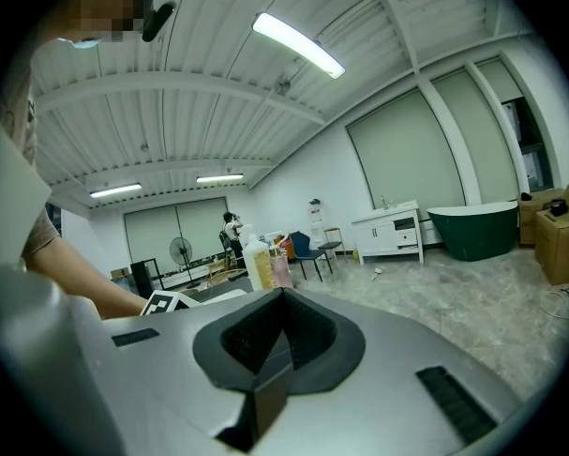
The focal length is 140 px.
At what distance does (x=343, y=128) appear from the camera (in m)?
2.38

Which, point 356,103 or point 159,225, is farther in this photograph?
point 159,225

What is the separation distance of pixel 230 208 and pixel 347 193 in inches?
149.93

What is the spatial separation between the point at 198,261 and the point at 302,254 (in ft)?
11.24

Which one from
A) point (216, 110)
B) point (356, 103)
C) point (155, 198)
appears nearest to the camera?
point (216, 110)

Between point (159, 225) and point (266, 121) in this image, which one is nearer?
point (266, 121)

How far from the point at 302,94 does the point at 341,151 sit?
4.417 ft

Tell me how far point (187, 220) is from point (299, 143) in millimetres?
3953

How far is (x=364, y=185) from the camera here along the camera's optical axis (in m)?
2.40

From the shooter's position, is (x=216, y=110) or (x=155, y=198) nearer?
(x=216, y=110)

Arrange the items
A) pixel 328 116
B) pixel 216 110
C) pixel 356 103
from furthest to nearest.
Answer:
pixel 328 116 > pixel 356 103 > pixel 216 110

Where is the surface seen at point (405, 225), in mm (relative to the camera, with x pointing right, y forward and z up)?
(1688, 1626, 14)

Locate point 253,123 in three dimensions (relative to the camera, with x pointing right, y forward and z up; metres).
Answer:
(-0.573, 2.197, 1.919)

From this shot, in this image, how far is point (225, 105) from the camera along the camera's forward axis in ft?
5.21

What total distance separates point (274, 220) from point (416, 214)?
3734 mm

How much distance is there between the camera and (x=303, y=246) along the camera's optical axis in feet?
8.11

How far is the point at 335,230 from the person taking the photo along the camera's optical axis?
2653 mm

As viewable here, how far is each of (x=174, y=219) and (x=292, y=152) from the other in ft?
13.15

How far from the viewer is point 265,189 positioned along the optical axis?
458.5cm

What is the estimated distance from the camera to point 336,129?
2476 millimetres

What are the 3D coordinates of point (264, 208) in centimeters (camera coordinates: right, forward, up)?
(-68.6, 485.4, 66.7)

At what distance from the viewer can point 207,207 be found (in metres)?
4.32

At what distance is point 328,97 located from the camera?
1.86m
